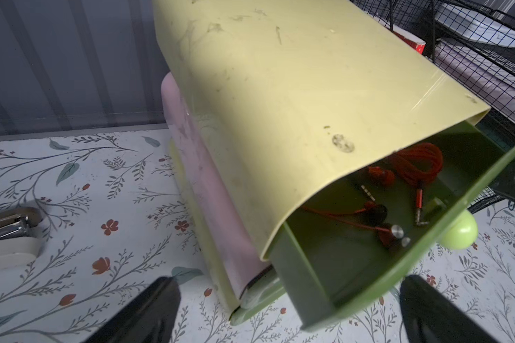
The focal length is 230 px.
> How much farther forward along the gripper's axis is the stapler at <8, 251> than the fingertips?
0.085 m
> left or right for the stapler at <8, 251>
Left
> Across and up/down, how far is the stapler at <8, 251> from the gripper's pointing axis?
Left 0.244 m / down 0.076 m
